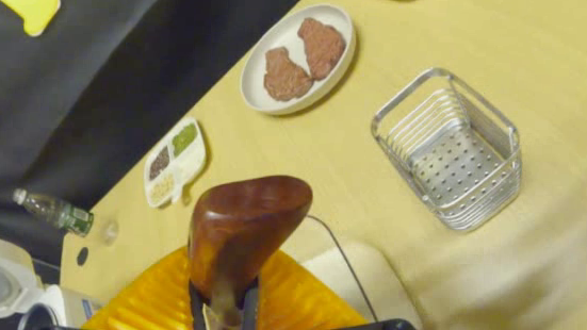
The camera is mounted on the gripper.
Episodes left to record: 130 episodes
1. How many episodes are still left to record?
There are 130 episodes left to record.
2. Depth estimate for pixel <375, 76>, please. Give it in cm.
38.5 cm
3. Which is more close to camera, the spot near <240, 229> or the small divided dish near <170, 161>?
the spot near <240, 229>
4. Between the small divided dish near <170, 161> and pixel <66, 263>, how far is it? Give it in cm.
47.9 cm
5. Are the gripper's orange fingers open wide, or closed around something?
The gripper looks closed around a dark reddish-brown handle-like object.
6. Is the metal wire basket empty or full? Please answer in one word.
Empty
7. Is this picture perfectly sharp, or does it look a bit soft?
The picture looks a bit soft and slightly blurry.
